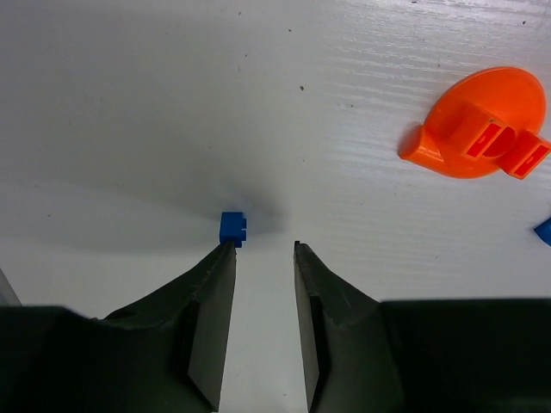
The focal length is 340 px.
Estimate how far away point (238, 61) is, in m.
0.115
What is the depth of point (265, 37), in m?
0.111
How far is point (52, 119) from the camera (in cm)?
12.5
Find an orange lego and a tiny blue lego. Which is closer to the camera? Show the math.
Orange lego: at (479, 131), depth ≈ 11.5 cm
Tiny blue lego: at (232, 221), depth ≈ 15.4 cm
Compare the depths: 11.5 < 15.4
Closer to the camera: orange lego
